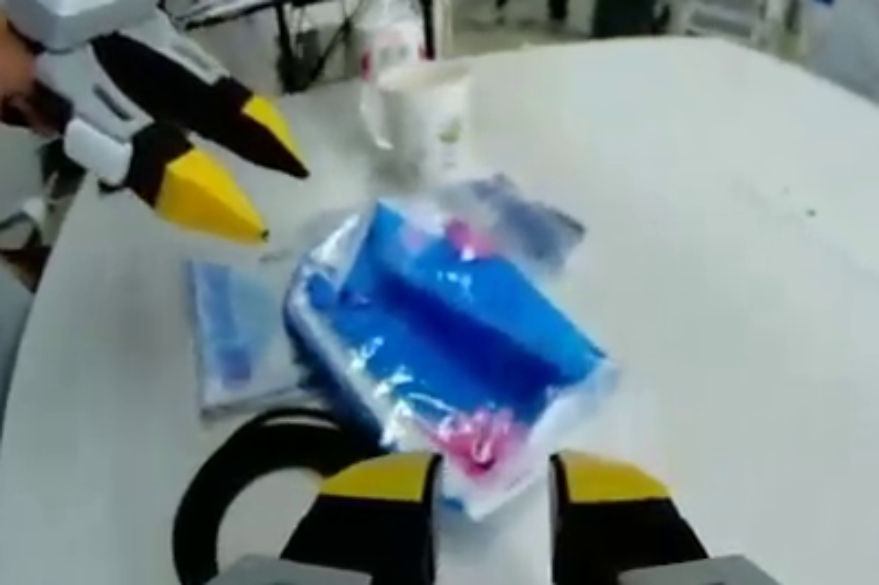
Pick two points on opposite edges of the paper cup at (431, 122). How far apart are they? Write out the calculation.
Physical size ≈ 5.7 cm
Edges: (385, 122), (467, 122)
Size in pixels = 467 - 385 = 82 px
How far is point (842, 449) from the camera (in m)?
0.160
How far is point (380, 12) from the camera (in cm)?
32.9
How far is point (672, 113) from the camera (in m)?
0.473
